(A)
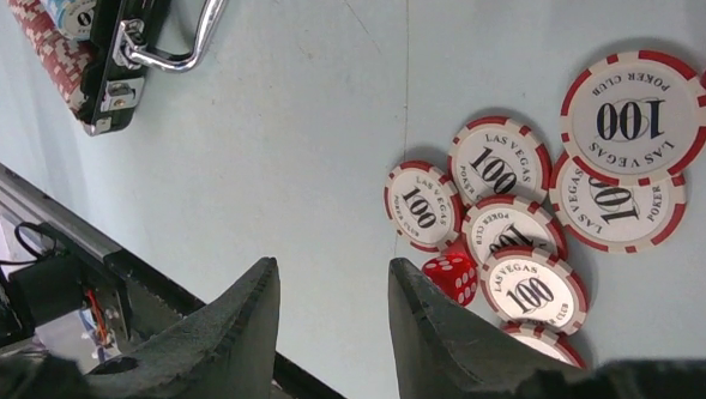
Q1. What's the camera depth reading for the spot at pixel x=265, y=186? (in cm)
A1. About 29.1 cm.

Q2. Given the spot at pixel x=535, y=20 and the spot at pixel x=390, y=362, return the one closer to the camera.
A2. The spot at pixel x=535, y=20.

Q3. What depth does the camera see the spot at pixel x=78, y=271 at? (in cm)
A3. About 52.8 cm.

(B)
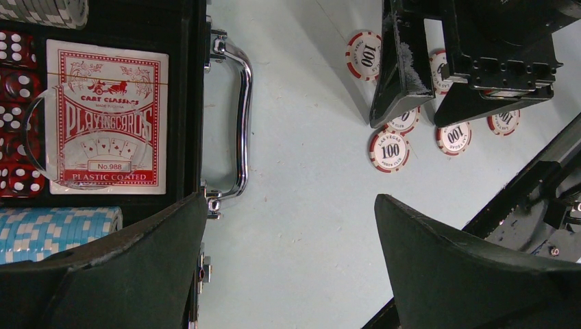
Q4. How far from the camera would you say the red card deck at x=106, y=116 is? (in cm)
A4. About 17.6 cm.

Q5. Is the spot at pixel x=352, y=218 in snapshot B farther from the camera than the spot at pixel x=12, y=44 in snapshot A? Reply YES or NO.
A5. NO.

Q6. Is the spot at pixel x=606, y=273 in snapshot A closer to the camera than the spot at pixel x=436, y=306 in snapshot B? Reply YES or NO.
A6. NO.

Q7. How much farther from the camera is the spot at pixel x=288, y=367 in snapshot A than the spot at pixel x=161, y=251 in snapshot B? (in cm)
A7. 24.4 cm.

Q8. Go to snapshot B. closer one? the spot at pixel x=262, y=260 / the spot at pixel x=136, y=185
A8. The spot at pixel x=136, y=185.

